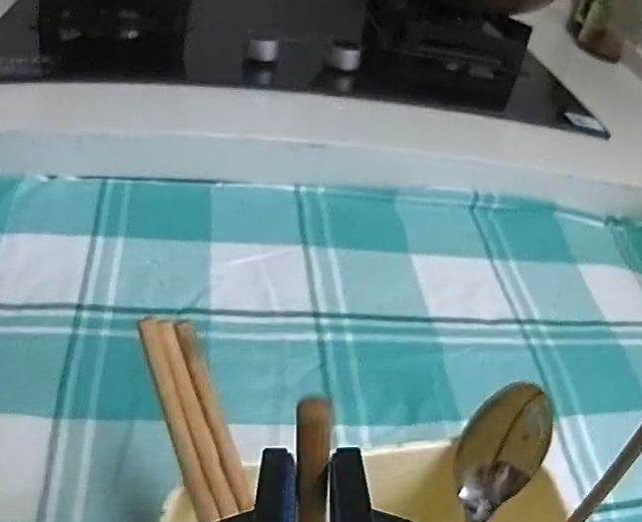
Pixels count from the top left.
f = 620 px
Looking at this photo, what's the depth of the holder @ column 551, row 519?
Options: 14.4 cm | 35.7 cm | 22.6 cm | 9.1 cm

22.6 cm

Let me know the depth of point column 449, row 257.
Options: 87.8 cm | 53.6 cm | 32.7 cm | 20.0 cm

53.6 cm

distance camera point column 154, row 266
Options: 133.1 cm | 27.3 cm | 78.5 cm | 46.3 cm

46.3 cm

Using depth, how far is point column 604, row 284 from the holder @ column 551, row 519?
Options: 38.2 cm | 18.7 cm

38.2 cm

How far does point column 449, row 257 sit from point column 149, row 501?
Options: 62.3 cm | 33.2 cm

33.2 cm

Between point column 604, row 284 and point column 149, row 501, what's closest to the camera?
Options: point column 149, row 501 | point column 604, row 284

point column 149, row 501

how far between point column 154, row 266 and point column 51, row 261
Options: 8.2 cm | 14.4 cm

8.2 cm

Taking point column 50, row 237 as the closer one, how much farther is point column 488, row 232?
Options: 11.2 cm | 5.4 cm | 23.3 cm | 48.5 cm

11.2 cm

